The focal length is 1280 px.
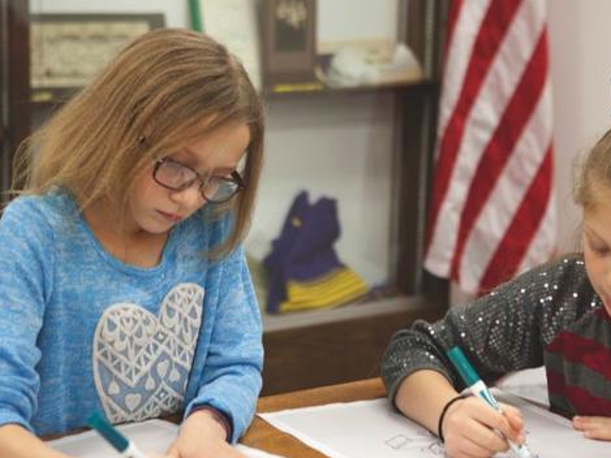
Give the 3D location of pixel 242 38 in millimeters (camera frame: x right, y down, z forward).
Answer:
(-180, -550, 3705)

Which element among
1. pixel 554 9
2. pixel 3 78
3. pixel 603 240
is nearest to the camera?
pixel 603 240

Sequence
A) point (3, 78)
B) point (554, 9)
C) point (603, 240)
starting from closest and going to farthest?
point (603, 240) → point (3, 78) → point (554, 9)

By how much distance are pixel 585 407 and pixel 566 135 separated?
2.15 meters

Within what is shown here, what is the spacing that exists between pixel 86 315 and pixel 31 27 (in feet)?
5.75

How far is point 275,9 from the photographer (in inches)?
147

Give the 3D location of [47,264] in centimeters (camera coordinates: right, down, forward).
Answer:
(-33, 5, 165)

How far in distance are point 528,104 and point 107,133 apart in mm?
2265

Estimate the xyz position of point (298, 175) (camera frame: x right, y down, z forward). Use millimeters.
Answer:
(-20, -166, 3923)

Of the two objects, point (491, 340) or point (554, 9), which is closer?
point (491, 340)

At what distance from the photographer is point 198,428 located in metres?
1.57

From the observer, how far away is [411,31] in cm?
404

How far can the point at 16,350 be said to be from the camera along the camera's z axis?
1568 mm

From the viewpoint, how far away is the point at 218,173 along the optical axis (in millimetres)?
1658

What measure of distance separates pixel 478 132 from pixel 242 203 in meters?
2.11

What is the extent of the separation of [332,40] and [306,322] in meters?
0.86

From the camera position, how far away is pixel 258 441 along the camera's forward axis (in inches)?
63.6

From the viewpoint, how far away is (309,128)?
3.93m

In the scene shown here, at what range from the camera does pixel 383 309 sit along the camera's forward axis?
4.03 m

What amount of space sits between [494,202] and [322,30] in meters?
0.73

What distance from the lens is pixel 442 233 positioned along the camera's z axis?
3.90 metres

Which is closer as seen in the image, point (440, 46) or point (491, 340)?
point (491, 340)
